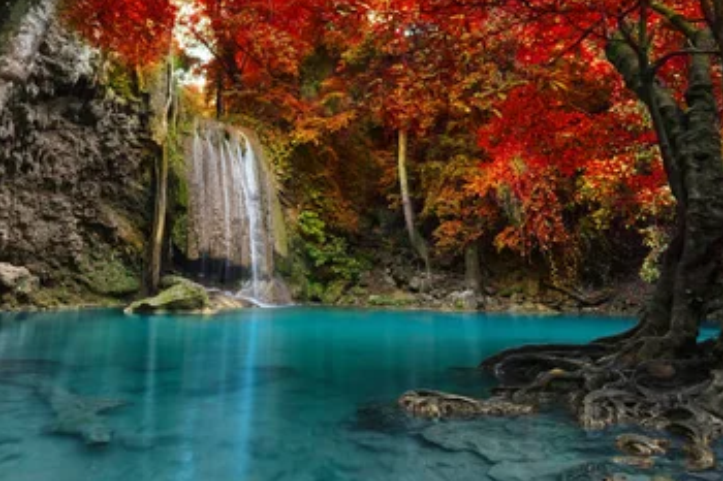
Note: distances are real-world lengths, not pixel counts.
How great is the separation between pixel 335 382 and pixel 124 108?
11.3 metres

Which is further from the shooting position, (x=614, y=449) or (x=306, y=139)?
(x=306, y=139)

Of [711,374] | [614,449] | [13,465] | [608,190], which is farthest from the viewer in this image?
[608,190]

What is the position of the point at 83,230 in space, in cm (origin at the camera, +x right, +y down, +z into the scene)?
(-731, -26, 1450)

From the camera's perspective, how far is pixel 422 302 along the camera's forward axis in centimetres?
1775

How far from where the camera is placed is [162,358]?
7.48 meters

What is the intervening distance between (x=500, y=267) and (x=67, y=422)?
597 inches

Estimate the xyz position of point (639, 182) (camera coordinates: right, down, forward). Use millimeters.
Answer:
(6072, -1354, 13861)

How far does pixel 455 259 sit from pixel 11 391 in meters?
14.7

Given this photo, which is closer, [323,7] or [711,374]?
[711,374]

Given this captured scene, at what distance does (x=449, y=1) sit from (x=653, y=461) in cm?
431

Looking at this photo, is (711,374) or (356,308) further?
(356,308)

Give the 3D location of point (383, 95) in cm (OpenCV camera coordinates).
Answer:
(29, -210, 838)

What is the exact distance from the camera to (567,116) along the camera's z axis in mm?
10331

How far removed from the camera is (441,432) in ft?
15.2

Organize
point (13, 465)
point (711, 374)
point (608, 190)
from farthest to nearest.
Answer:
point (608, 190), point (711, 374), point (13, 465)

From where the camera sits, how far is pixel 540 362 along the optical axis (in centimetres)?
699

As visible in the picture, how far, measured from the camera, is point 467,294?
17.6 m

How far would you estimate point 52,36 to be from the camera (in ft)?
38.0

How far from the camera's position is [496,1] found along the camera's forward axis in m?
5.63

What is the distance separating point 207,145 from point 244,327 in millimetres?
7383

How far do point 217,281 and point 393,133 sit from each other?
25.7 ft

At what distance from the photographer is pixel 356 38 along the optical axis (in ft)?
51.4
